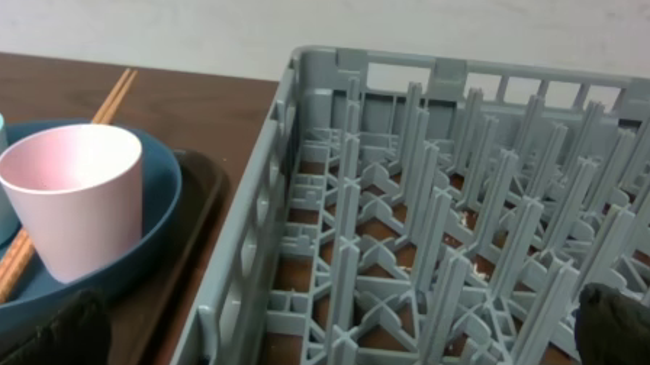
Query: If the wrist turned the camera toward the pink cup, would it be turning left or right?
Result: left
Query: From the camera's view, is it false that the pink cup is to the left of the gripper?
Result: no
